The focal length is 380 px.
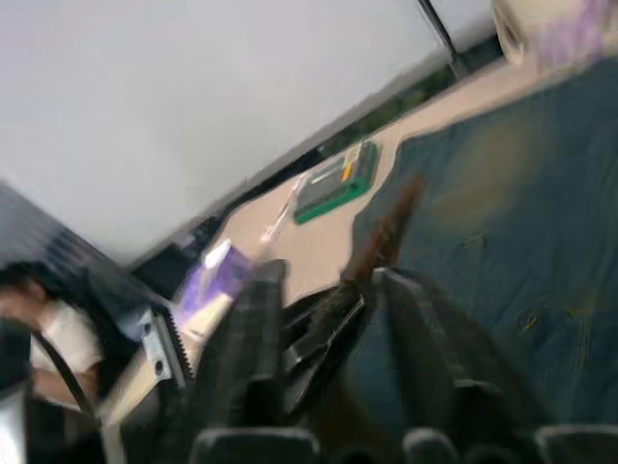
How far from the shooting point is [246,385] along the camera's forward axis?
0.063m

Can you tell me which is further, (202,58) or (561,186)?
(202,58)

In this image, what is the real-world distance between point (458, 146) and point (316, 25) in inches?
17.38

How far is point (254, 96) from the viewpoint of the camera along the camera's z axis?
0.839 meters

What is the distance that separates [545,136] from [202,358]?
0.342 metres

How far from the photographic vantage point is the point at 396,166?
48.2cm

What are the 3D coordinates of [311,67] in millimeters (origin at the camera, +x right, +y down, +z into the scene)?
(2, -339, 758)

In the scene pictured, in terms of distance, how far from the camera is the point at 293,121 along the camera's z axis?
857 millimetres

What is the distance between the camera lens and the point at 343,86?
2.522 feet

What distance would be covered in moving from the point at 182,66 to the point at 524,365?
2.847 feet

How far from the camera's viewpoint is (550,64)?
0.365 meters

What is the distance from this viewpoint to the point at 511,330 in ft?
0.798

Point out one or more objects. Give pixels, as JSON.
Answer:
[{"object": "strap", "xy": [385, 232]}]

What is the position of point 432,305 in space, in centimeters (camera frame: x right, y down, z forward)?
(2.5, 1.4, 7.8)

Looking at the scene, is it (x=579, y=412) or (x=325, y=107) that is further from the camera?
(x=325, y=107)

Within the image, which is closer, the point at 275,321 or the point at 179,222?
the point at 275,321

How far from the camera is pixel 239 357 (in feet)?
0.220
